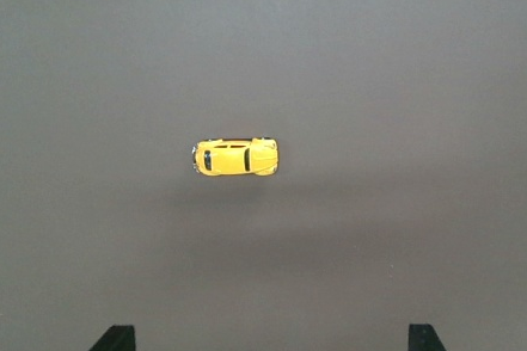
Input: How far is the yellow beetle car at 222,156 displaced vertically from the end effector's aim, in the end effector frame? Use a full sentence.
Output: The vertical component of the yellow beetle car at 222,156's offset from the gripper axis, in the wrist image, is 2.5 cm up.
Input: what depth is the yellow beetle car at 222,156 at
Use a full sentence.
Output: The camera depth at the yellow beetle car at 222,156 is 58.3 cm.
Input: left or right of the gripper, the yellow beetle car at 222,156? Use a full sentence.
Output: Relative to my fingers, the yellow beetle car at 222,156 is on my left.
